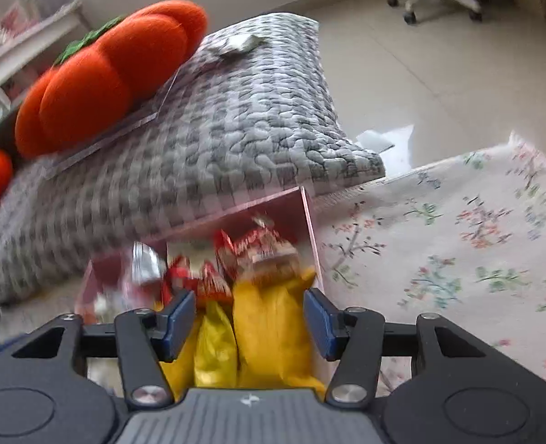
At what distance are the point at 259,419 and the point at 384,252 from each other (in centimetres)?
23.5

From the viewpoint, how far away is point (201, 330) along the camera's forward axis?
219 mm

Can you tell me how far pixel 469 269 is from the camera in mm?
227

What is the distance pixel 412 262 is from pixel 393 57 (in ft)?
3.603

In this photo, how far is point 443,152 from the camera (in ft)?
2.390

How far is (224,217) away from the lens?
0.297 meters

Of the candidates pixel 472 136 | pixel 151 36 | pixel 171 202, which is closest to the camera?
pixel 171 202

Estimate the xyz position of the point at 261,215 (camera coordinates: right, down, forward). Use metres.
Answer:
(-0.010, -0.005, 0.290)

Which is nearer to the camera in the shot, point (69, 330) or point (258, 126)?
point (69, 330)

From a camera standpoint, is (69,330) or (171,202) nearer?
(69,330)

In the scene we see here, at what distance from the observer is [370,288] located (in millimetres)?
251

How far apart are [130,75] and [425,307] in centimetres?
41.1

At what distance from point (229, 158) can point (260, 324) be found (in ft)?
0.566

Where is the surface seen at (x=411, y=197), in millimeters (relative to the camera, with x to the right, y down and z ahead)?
(126, -22, 287)

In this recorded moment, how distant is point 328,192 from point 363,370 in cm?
25.7

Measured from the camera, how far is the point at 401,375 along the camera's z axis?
200mm

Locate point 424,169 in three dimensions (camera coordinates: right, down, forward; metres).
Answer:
(0.145, -0.050, 0.297)

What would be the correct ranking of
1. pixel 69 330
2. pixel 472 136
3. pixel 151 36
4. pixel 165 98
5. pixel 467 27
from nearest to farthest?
pixel 69 330 < pixel 151 36 < pixel 165 98 < pixel 472 136 < pixel 467 27

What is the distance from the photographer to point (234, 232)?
303mm

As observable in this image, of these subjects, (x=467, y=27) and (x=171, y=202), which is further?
(x=467, y=27)

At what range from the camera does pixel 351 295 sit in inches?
9.96

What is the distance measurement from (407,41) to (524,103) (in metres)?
0.587

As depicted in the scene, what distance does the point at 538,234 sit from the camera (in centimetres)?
21.5
